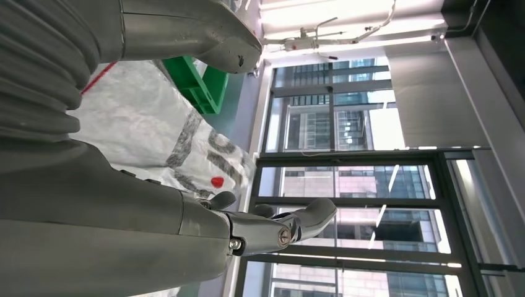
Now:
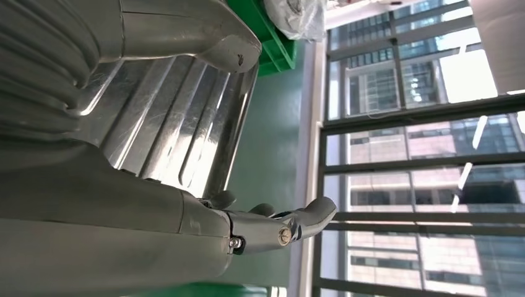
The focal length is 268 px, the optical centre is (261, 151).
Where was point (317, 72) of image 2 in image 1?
[260, 106]
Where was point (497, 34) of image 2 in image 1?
[410, 96]
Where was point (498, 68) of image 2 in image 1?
[410, 125]
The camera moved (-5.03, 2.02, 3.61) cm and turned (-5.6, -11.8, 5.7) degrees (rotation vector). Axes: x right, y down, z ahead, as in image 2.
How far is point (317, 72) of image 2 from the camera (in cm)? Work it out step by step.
In image 1: (260, 106)
Lens distortion: small
With the camera's turn undone = (260, 106) rotated by (5.6, 11.8, -5.7) degrees = (310, 75)
Shift in x = 310 - 317 = -7 px, too small to triangulate
Depth ≈ 307.2 cm
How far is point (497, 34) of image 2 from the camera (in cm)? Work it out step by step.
In image 1: (410, 96)
Lens distortion: small
With the camera's turn undone = (410, 96) rotated by (5.6, 11.8, -5.7) degrees = (490, 36)
Shift in x = 490 - 497 = -7 px, too small to triangulate
Depth ≈ 252.3 cm
